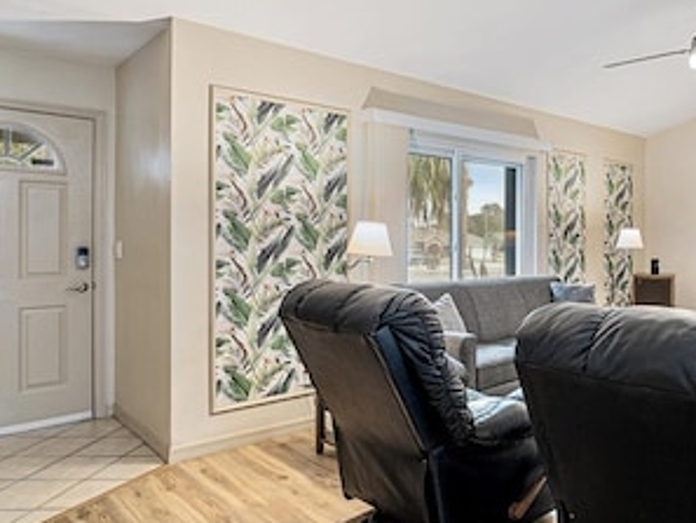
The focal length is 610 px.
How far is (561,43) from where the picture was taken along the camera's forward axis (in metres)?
4.35

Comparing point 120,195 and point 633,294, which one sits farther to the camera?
point 633,294

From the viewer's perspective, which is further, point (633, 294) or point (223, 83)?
point (633, 294)

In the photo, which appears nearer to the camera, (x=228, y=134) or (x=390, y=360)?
(x=390, y=360)

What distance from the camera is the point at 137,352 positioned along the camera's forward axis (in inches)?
174

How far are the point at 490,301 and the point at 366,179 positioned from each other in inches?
51.5

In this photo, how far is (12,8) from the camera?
12.2ft

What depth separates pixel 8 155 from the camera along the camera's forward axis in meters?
4.62

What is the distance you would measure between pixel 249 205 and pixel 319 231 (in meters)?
0.51

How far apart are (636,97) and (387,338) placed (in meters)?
4.71

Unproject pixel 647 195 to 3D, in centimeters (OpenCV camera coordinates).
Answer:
(358, -79, 671)

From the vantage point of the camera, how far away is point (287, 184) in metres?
4.21

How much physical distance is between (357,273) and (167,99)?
1.63 metres

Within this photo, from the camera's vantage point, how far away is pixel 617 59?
473cm

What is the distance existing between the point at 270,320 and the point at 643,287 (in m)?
4.40

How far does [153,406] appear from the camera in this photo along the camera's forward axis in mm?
4115

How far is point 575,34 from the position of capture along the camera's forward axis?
423 cm

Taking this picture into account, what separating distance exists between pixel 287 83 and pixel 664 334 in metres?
3.33

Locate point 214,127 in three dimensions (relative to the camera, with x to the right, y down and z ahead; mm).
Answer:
(-734, -799, 3932)

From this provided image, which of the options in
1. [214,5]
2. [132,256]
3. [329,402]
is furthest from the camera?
[132,256]

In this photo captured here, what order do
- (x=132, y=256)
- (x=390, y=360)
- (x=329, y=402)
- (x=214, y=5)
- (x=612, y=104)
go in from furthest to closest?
(x=612, y=104) > (x=132, y=256) > (x=214, y=5) > (x=329, y=402) > (x=390, y=360)

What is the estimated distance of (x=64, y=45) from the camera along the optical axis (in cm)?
433

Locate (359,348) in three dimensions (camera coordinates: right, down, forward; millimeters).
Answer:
(62, 299, 2191)
